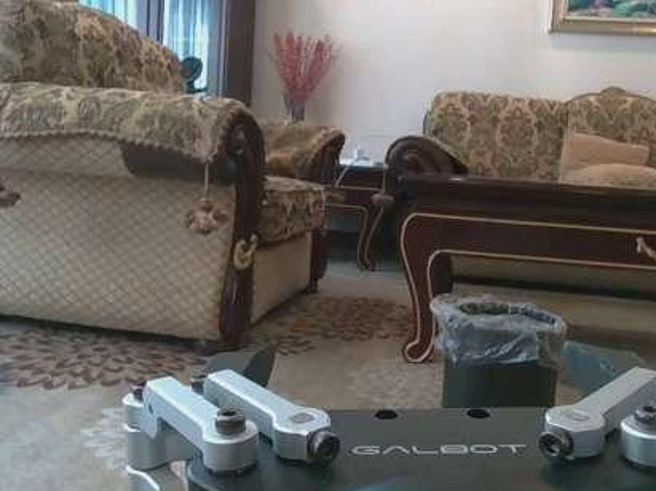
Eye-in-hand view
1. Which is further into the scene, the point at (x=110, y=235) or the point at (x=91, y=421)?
The point at (x=110, y=235)
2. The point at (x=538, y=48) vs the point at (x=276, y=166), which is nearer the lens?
The point at (x=276, y=166)
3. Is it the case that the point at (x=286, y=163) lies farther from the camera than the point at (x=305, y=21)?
Nope
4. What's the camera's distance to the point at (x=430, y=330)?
1.70 meters
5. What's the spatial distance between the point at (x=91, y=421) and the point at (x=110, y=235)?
0.58 meters
